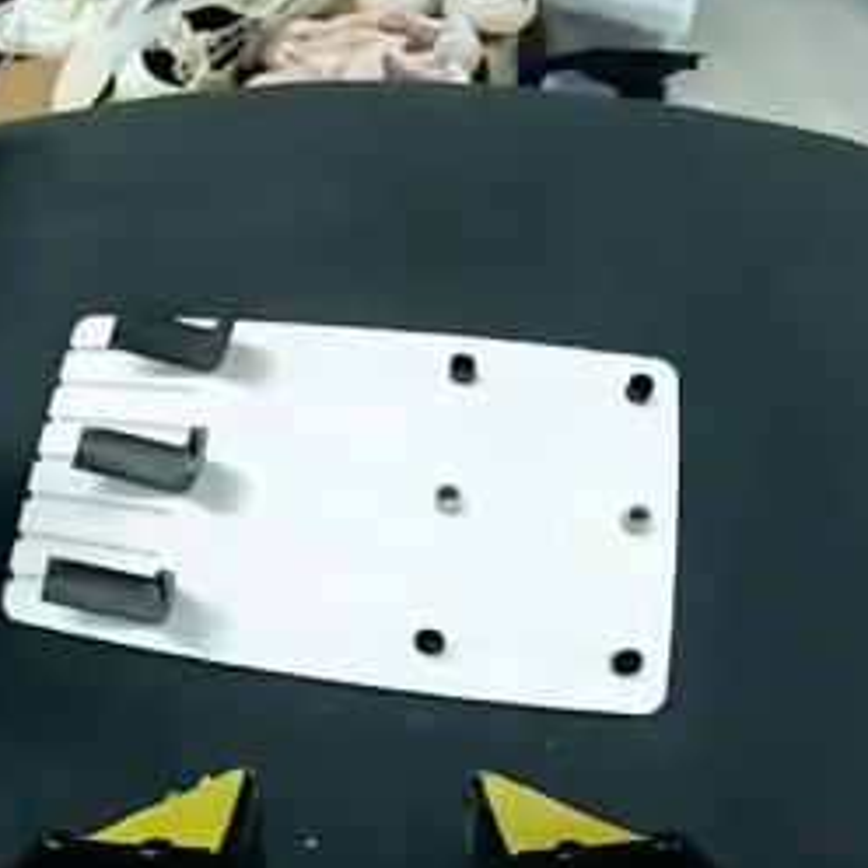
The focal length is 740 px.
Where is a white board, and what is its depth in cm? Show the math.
Position in the image: (376, 498)
Edges: (332, 679), (368, 331)
Size in pixels = √((368 - 332)² + (679 - 331)²) = 350 px
Actual size ≈ 15.8 cm
Depth = focal length × actual size / size in pixels = 740 × 15.8 / 350 = 33.4 cm
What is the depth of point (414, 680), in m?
0.292
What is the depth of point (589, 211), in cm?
35.6
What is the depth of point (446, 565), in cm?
30.4
